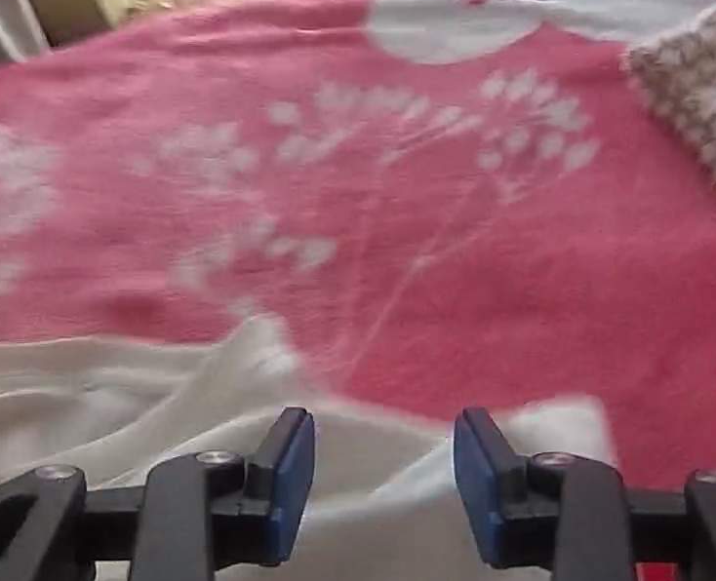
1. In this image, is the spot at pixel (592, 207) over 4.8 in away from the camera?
yes
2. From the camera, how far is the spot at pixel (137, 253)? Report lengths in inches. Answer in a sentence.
Seen from the camera, the spot at pixel (137, 253) lies at a depth of 12.2 in.
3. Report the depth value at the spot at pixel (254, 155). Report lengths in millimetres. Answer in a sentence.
Along the camera's viewing axis, the spot at pixel (254, 155) is 336 mm out.
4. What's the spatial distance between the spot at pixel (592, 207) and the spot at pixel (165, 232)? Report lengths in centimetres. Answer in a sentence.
The spot at pixel (165, 232) lies at a distance from the spot at pixel (592, 207) of about 18.0 cm.
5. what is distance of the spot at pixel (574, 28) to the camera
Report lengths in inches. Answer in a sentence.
The spot at pixel (574, 28) has a depth from the camera of 13.7 in.
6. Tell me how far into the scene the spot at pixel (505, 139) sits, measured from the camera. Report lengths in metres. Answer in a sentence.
The distance from the camera to the spot at pixel (505, 139) is 0.299 m.
